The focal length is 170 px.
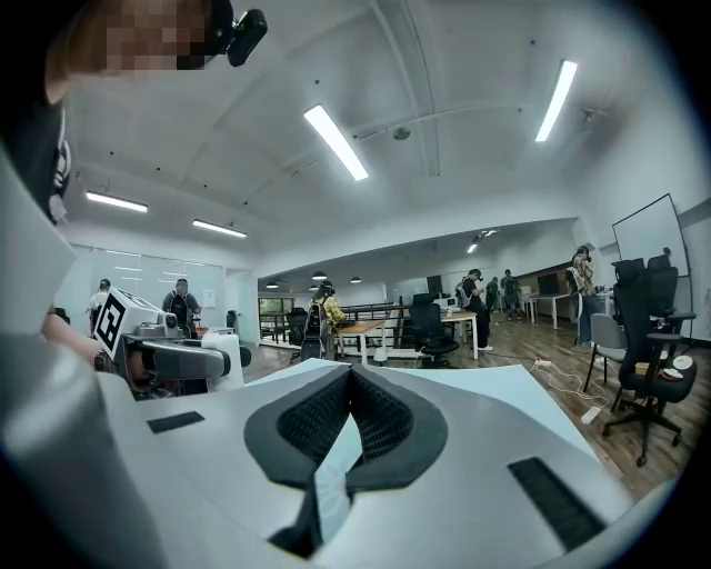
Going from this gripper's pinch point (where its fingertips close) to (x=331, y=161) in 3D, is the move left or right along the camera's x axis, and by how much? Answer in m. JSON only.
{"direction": "left", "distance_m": 0.390}

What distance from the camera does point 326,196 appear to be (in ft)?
11.624

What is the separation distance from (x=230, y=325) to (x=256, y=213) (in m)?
3.463

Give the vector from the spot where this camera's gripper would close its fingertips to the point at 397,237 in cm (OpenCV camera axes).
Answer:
(83.5, -90.1, 299.5)

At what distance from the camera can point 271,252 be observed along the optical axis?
4609mm

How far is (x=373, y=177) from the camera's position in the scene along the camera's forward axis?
3.059 metres

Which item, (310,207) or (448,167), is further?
(310,207)

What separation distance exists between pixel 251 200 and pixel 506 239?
7324mm

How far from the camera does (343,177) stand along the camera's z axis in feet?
9.977

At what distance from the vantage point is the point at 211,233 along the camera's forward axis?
11.685 feet

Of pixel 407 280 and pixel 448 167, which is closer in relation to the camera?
pixel 448 167

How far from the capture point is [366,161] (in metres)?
2.678

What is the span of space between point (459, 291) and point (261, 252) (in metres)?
5.347

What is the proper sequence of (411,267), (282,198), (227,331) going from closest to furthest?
(227,331), (282,198), (411,267)

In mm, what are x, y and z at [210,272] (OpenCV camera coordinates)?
(-3613, -222, 3500)

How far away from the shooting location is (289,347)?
13.959 ft

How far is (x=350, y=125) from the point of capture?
6.488ft

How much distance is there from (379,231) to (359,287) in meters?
2.325

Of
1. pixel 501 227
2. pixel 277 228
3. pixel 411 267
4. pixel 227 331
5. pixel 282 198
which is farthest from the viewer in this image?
pixel 411 267

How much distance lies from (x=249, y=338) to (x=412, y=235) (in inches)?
206.30

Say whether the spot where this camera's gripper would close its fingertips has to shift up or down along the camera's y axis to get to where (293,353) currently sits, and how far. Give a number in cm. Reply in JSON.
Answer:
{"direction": "down", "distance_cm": 155.5}

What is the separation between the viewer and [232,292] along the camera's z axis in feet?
15.556

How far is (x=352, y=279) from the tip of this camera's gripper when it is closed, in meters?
5.043

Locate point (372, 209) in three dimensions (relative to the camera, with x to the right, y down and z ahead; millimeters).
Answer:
(393, -1499, 3326)

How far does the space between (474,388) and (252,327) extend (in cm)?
536.7

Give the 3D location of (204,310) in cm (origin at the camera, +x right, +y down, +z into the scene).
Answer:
(-360.9, 70.5, 327.7)
